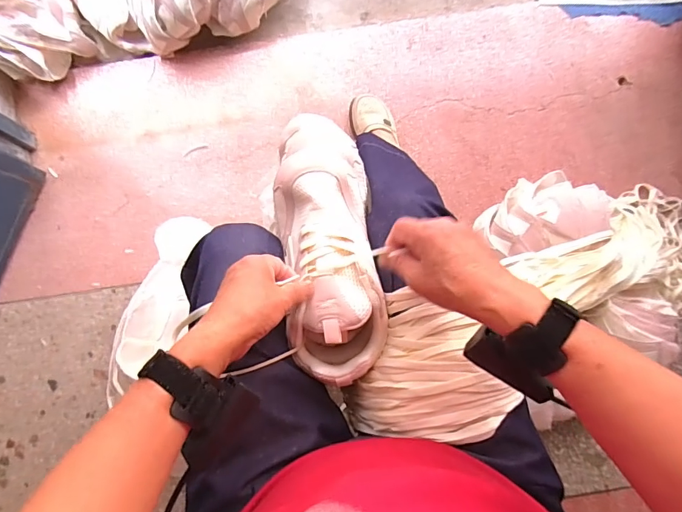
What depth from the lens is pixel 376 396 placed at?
1.404 ft

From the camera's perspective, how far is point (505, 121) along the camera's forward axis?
3.016ft

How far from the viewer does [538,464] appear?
390mm

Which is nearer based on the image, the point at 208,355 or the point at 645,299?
the point at 208,355

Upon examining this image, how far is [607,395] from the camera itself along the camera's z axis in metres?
0.268

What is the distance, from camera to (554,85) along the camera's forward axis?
0.935 meters

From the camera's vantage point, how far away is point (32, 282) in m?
0.845

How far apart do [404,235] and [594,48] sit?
893 millimetres

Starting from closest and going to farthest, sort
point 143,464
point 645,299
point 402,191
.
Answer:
point 143,464
point 402,191
point 645,299

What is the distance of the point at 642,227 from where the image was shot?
0.812m

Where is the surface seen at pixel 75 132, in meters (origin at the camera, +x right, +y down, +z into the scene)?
(-0.585, -0.272, 0.902)

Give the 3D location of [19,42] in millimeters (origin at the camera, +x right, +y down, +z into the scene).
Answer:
(-644, -428, 817)

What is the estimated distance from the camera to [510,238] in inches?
28.52

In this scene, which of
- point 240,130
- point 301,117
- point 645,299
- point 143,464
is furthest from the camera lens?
point 240,130

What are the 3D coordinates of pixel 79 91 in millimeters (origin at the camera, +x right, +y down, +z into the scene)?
(-585, -366, 914)

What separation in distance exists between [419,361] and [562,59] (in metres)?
0.867

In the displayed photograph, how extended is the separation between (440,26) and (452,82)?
137 millimetres

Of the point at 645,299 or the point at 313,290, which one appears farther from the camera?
the point at 645,299

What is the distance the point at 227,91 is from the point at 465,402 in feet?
2.643

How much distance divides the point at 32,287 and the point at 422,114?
2.946ft

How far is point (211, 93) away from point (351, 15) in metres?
0.373

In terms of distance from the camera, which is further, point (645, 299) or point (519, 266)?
point (645, 299)

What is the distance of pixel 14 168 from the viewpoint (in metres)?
0.788
